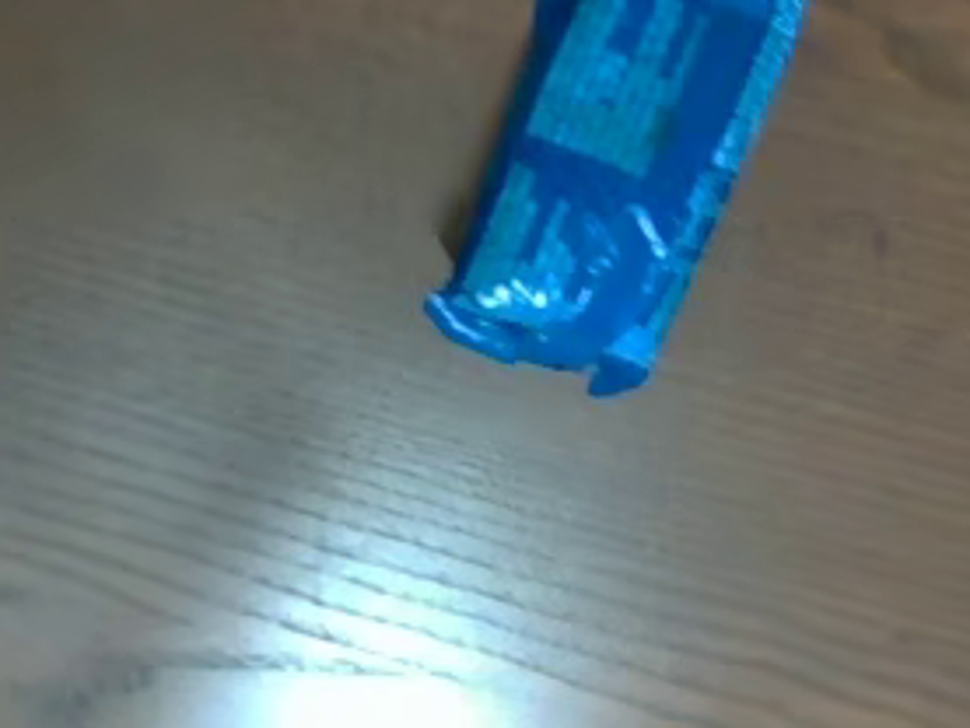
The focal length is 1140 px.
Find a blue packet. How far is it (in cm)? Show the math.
Pixel: (674, 1)
Endpoints: (535, 15), (770, 96)
Size in pixels = √((770 − 535)² + (96 − 15)²) = 249 px
Actual size ≈ 5.6 cm
Depth = focal length × actual size ÷ size in pixels = 1140 × 5.6 ÷ 249 = 25.6 cm
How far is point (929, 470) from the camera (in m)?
0.297
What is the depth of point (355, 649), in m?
0.315
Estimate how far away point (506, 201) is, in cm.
25.0
